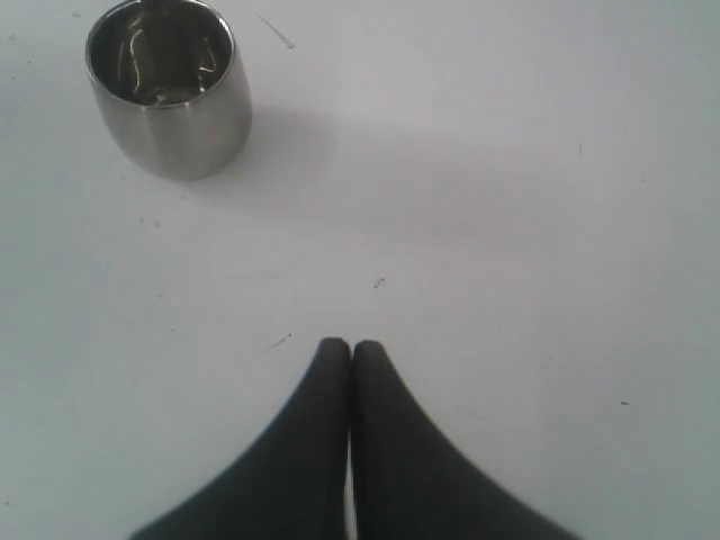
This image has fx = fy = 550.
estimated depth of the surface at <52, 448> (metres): 0.273
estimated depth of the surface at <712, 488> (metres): 0.288
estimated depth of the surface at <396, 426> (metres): 0.083
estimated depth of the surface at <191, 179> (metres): 0.334
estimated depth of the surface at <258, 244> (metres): 0.327
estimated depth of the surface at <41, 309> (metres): 0.301
